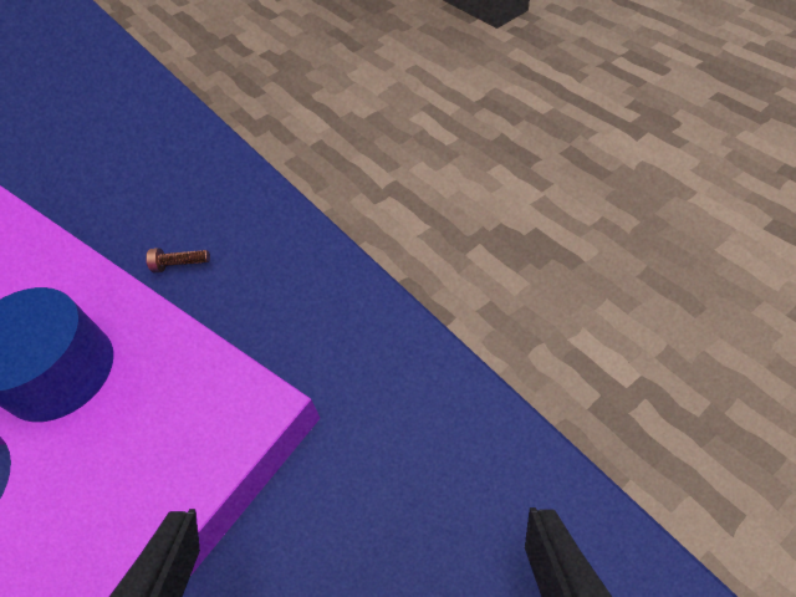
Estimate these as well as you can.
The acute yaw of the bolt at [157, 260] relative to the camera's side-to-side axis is 3°.
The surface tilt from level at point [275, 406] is 0°.
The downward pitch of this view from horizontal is 55°.
